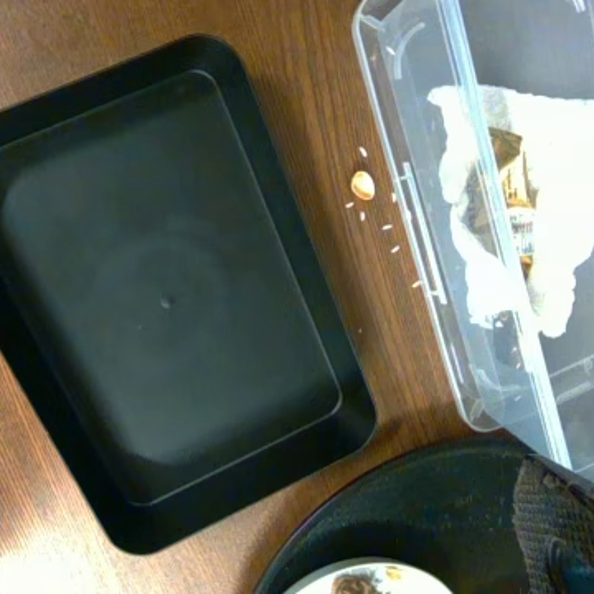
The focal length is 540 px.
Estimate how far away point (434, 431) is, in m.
0.41
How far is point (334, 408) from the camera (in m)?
0.39
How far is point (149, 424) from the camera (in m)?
0.36
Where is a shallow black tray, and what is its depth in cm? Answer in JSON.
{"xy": [104, 198], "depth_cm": 32.8}
